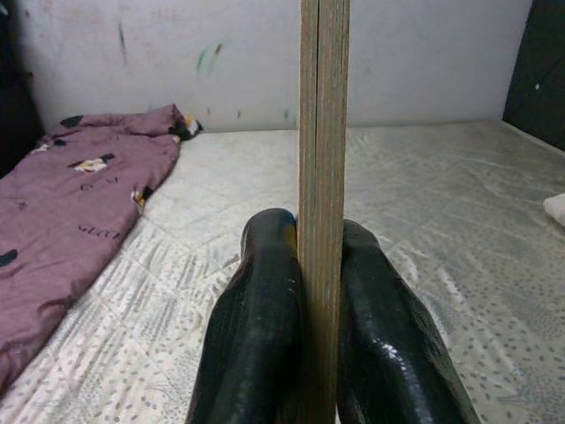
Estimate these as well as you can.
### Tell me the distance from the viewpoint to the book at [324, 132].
About 0.072 m from the camera.

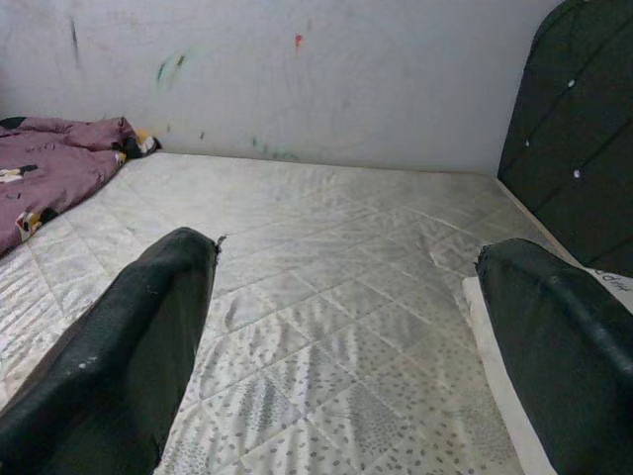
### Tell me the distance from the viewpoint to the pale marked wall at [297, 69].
About 1.281 m from the camera.

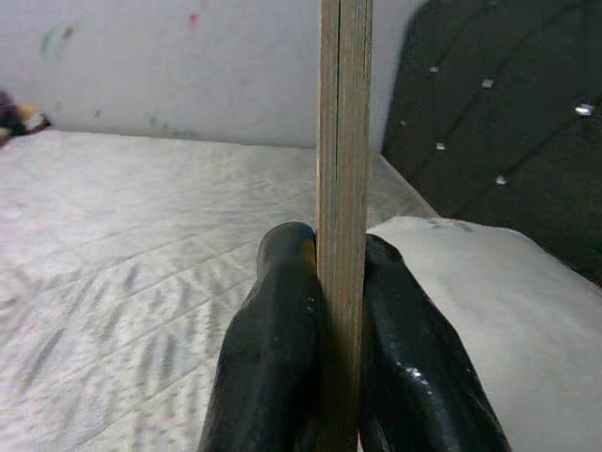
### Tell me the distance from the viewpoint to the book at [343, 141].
About 0.074 m from the camera.

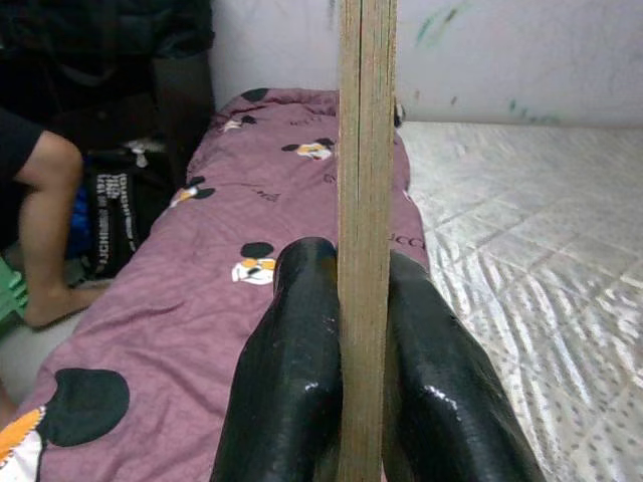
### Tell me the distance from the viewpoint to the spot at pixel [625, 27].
About 1.151 m from the camera.

